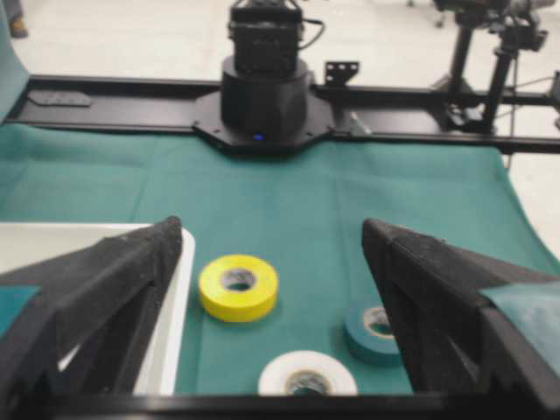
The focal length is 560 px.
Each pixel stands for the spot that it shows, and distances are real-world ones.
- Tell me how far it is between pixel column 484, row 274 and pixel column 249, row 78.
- Best guess: 0.663m.
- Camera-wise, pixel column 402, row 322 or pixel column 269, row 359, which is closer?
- Closer: pixel column 402, row 322
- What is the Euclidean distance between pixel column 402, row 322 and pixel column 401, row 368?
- 0.364m
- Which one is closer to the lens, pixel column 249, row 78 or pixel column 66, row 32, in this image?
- Pixel column 249, row 78, I think.
